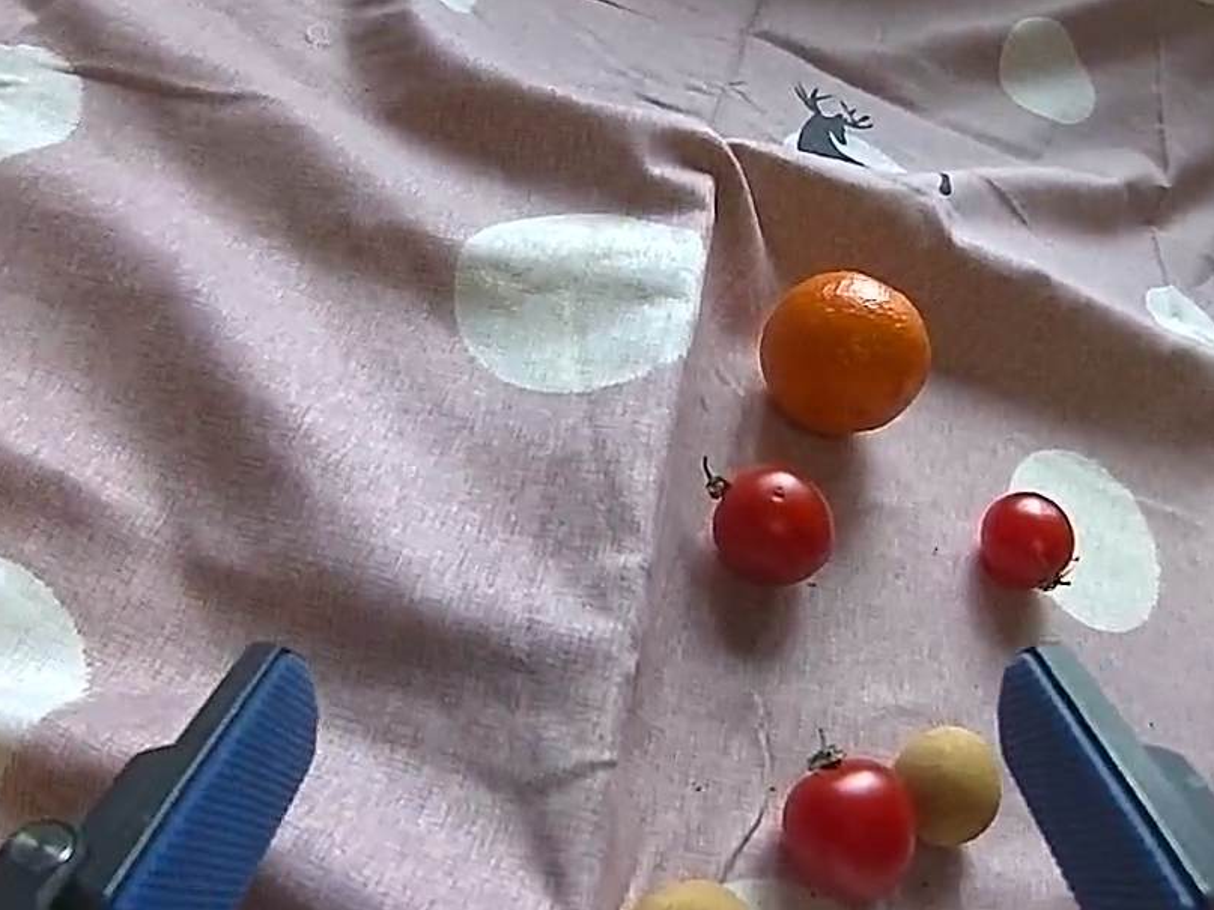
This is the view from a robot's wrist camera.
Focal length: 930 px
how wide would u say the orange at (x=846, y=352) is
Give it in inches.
Close to 1.9 in.

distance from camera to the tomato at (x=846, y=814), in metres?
Maybe 0.170 m.

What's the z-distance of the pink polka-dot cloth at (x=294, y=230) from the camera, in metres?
Close to 0.231 m.

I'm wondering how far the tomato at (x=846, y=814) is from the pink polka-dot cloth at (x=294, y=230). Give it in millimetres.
They're about 197 mm apart.

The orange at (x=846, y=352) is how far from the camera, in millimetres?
Looks like 241 mm.

